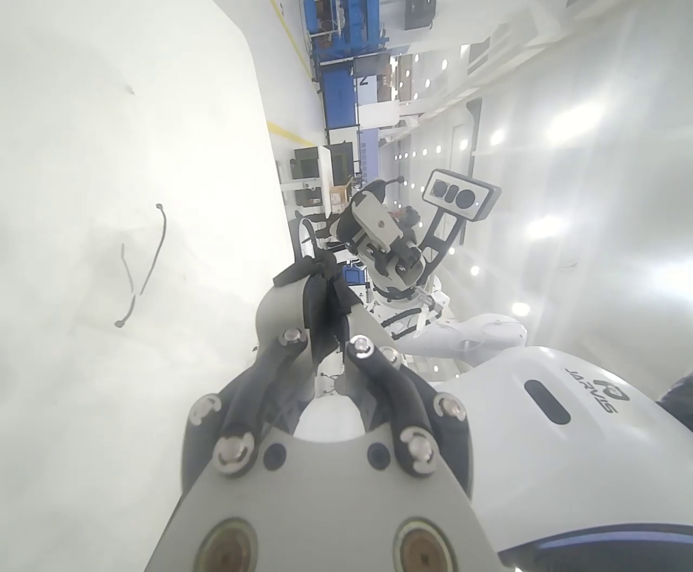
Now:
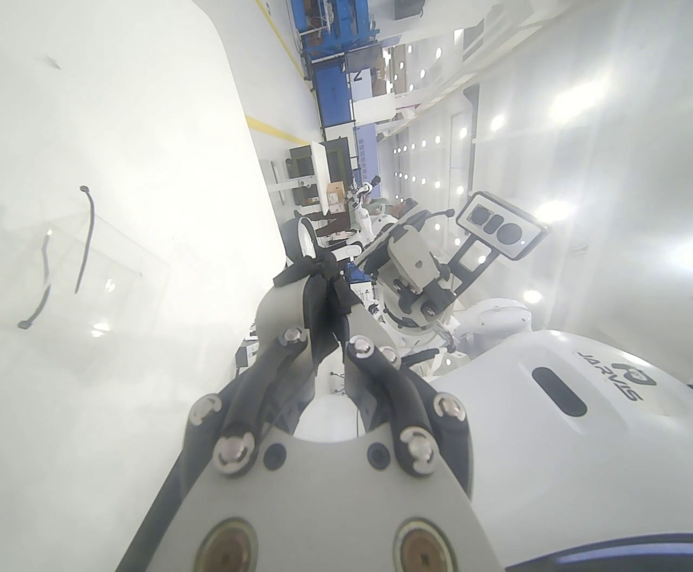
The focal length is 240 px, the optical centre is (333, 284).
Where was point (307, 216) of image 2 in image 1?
[308, 217]
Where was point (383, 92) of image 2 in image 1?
[388, 98]
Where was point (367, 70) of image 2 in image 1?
[373, 76]
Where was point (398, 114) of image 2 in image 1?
[401, 121]
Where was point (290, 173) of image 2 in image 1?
[293, 173]
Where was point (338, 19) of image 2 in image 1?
[349, 24]
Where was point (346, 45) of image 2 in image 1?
[356, 51]
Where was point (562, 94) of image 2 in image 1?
[560, 115]
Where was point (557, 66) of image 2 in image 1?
[557, 88]
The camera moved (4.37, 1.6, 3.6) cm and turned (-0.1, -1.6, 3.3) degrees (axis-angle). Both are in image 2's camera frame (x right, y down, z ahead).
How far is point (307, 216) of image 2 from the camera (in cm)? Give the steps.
In image 1: (308, 217)
Lens distortion: small
With the camera's turn undone = (308, 217) rotated by (0.1, 1.6, -3.3) degrees = (311, 218)
Shift in x = 311 - 307 = 4 px, too small to triangulate
Estimated depth: about 318.2 cm
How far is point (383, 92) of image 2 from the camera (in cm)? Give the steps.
In image 1: (388, 98)
Lens distortion: small
With the camera's turn undone = (388, 98) rotated by (0.1, 1.6, -3.3) degrees = (384, 93)
Shift in x = 384 - 383 = 1 px, too small to triangulate
Estimated depth: about 569.0 cm
